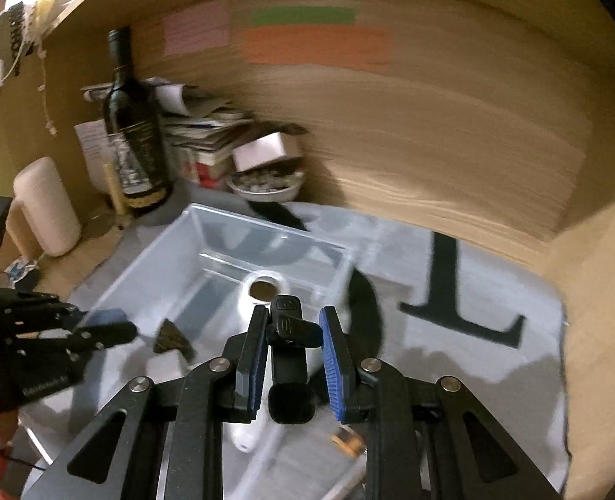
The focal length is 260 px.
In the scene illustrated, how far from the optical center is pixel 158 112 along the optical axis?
263mm

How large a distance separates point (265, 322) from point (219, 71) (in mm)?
408

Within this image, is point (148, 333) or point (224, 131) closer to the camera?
point (148, 333)

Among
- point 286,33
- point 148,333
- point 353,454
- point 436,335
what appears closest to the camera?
point 353,454

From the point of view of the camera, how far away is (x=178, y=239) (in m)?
0.228

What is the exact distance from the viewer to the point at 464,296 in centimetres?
26.5

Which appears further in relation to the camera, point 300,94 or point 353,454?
point 300,94

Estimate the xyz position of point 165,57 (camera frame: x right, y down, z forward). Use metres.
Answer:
(-0.254, -0.358, 0.334)

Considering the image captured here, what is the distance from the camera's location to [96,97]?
0.260 m

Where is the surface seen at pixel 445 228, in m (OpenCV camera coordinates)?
(0.214, -0.033, 0.367)

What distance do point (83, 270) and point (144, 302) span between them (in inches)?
7.14

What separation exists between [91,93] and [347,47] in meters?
0.392

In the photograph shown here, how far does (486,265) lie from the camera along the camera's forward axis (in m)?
0.290

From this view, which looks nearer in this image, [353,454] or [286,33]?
[353,454]

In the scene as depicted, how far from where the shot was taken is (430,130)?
294mm

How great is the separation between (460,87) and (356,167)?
19.4 cm

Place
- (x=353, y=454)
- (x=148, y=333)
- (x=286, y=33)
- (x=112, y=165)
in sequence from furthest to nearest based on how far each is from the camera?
(x=112, y=165) → (x=286, y=33) → (x=148, y=333) → (x=353, y=454)

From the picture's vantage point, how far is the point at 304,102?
0.334 m

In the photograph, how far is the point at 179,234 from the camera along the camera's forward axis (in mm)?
229

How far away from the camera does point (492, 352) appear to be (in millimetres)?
211

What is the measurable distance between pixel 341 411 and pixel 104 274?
32.7 centimetres

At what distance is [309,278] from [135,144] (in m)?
0.254

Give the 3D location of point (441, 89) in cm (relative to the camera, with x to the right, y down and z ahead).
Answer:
(17.1, -20.0, 25.3)
